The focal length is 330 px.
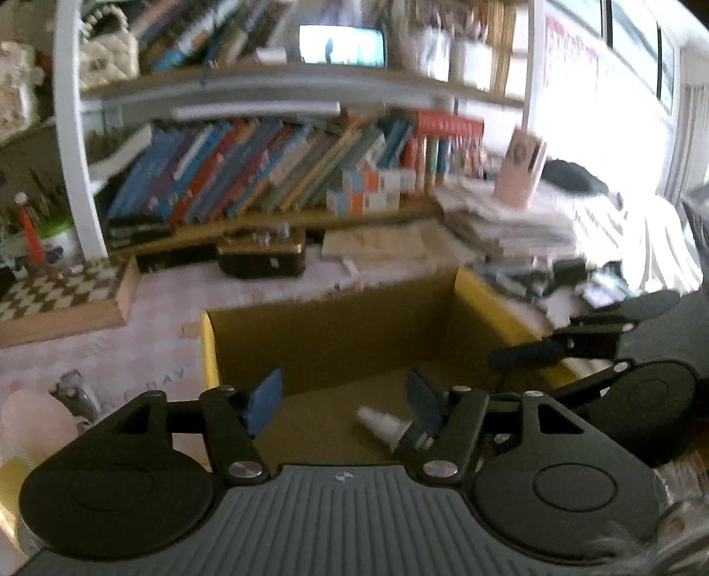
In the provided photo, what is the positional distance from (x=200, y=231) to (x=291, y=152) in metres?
0.221

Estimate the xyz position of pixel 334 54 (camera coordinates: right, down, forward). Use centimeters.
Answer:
(-1.3, -40.2, 44.8)

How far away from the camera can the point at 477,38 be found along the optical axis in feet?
1.585

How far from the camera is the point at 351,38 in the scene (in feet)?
1.444

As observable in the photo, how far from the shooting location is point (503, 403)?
0.089 meters

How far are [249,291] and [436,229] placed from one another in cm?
39.8

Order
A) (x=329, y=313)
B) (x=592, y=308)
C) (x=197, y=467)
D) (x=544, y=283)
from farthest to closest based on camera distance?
(x=544, y=283) > (x=592, y=308) > (x=329, y=313) > (x=197, y=467)

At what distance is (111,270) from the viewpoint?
1.355ft

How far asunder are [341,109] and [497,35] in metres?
0.437

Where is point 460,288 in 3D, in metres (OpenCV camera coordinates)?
(0.111, -0.006, 0.299)

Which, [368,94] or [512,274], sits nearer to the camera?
[512,274]

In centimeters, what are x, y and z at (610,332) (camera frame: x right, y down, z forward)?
(14.9, 2.1, 13.8)

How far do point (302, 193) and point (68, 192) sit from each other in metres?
0.437

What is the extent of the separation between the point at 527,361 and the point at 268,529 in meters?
0.210

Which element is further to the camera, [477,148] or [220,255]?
[477,148]

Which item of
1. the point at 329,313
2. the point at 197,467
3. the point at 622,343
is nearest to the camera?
the point at 197,467

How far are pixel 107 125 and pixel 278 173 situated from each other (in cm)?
43.2

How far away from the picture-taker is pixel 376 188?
62.6 centimetres

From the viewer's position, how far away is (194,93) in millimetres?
514

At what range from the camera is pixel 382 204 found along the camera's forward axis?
64.4cm

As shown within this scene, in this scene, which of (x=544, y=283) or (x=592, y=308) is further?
(x=544, y=283)

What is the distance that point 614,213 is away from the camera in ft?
3.581

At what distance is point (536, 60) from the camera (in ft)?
1.724
